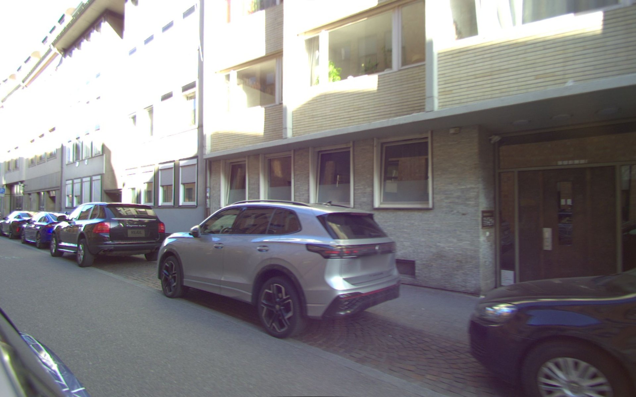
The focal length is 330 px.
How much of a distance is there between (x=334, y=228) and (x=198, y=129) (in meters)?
9.03

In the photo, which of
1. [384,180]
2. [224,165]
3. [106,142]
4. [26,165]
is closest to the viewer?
[384,180]

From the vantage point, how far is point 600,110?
516 cm

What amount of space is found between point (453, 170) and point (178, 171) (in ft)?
31.8

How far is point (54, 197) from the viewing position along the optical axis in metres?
24.3

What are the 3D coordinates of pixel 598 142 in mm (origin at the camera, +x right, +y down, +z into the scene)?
(7656, -1425, 8866)

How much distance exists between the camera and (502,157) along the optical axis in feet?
21.4

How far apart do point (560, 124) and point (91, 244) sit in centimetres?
1045

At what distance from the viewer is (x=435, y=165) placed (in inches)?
255

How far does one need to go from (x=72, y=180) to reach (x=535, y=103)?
23471 millimetres

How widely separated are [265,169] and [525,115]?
6.33 metres

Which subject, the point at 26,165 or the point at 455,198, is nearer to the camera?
the point at 455,198

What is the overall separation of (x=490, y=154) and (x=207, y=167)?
8.24 meters

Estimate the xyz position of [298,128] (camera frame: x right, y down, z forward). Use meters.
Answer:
(-0.36, -1.64, 8.08)

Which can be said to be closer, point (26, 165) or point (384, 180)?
point (384, 180)

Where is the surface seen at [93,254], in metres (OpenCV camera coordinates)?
(-5.59, 1.41, 8.42)

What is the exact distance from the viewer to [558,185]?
596 cm

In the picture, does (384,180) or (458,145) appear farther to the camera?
(384,180)

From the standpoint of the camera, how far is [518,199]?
6.35 meters

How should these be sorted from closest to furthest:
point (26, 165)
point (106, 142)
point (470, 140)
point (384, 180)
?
point (470, 140)
point (384, 180)
point (106, 142)
point (26, 165)

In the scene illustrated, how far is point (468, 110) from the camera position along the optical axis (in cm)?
541

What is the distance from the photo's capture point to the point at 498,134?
6.27 m

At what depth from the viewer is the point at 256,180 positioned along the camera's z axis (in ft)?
31.3
